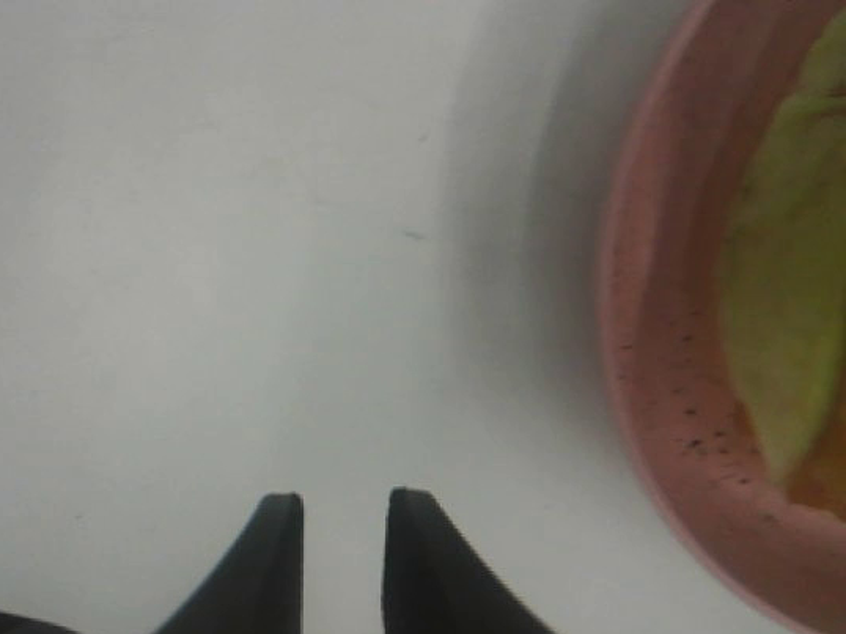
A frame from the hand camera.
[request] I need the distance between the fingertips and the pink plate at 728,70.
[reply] 156 mm
